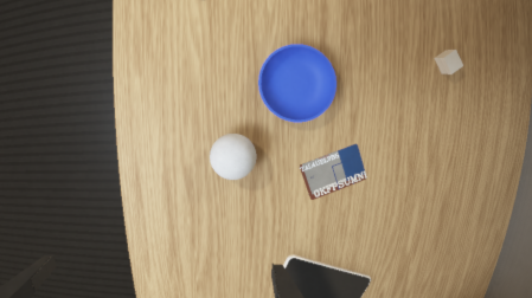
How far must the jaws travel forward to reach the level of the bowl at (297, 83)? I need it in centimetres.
roughly 29.4 cm

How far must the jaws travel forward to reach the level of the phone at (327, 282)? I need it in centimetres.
roughly 28.9 cm

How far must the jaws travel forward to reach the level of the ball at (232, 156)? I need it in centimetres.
roughly 24.2 cm

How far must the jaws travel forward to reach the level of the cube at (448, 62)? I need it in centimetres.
roughly 27.3 cm

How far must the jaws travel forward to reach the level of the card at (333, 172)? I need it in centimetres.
roughly 29.7 cm

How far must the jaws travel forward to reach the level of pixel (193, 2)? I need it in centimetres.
roughly 29.9 cm

